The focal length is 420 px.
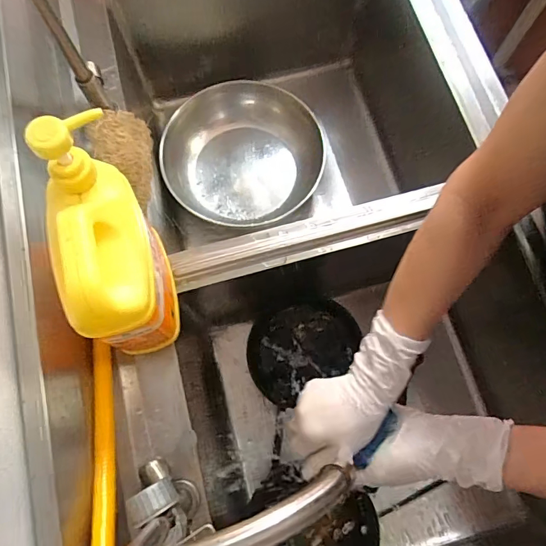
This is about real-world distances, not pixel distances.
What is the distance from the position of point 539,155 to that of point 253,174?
2.050ft

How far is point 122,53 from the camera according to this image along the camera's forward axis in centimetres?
79.4

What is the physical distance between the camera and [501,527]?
66.3cm

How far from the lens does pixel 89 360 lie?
0.447 metres

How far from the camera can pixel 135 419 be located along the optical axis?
1.583ft

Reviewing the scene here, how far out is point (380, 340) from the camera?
0.425m

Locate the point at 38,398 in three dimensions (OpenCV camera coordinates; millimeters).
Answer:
(-216, 116, 388)

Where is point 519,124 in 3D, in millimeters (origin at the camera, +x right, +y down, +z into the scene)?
(193, -116, 330)

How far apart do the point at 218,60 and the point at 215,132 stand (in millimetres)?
157

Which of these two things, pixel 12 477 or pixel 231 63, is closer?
pixel 12 477

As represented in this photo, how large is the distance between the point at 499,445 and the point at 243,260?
331 mm

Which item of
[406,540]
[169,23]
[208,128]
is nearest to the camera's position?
[406,540]

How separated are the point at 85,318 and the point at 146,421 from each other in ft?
0.731

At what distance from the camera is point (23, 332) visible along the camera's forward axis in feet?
1.303

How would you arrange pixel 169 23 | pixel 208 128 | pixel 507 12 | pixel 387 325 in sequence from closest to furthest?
pixel 387 325 < pixel 169 23 < pixel 208 128 < pixel 507 12

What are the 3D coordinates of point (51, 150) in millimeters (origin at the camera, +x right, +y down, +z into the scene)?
(-154, -85, 292)

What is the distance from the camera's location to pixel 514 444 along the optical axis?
37.9cm

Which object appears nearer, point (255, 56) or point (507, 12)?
point (255, 56)

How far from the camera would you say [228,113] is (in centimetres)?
86.7

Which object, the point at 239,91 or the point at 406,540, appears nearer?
the point at 406,540

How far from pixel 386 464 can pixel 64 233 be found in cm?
36.3

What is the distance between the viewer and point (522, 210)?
35.5 cm

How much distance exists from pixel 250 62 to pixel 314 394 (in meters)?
0.769
